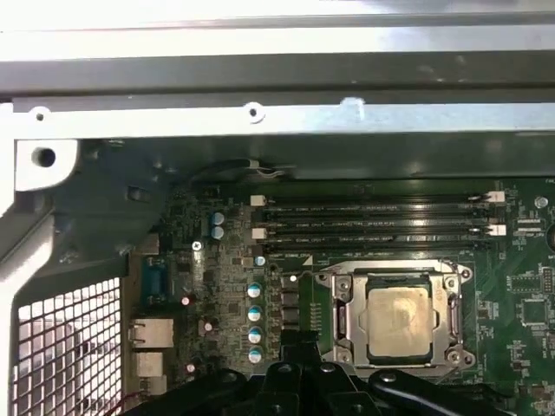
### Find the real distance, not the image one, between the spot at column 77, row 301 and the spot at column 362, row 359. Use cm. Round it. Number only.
17

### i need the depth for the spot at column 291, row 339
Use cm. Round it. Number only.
14

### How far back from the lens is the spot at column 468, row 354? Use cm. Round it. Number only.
22

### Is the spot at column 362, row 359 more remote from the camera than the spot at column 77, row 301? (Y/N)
Y.

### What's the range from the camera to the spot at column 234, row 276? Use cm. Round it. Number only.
23

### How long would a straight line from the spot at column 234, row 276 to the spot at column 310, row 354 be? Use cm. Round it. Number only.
10

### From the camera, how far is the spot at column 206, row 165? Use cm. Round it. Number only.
17

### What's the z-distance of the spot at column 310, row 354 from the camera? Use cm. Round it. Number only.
13

